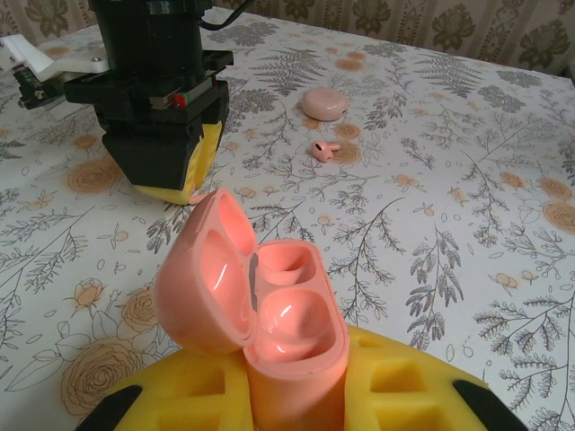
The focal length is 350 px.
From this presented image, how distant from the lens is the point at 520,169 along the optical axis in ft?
1.11

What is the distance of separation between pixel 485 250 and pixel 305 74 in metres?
0.32

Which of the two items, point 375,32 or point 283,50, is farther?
point 375,32

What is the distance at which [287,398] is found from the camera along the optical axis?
6.3 cm

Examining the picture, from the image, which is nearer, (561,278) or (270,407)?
(270,407)

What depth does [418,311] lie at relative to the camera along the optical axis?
22.1 cm

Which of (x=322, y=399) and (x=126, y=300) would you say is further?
(x=126, y=300)

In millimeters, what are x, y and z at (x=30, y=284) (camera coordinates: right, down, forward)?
(-162, 43, 216)

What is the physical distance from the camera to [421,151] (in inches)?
13.81

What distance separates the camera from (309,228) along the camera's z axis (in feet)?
0.87

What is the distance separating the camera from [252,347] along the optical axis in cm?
6.7

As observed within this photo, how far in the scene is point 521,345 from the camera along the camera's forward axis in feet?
0.69

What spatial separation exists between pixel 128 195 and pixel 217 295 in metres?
0.24

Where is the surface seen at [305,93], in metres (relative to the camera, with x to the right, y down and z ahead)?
(0.016, -0.134, 0.384)

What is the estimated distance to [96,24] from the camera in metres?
0.54

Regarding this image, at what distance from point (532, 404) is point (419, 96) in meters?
0.36

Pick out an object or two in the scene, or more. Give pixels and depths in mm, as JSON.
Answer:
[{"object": "charging case", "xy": [269, 314], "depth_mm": 78}]

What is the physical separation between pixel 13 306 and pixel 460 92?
506 millimetres
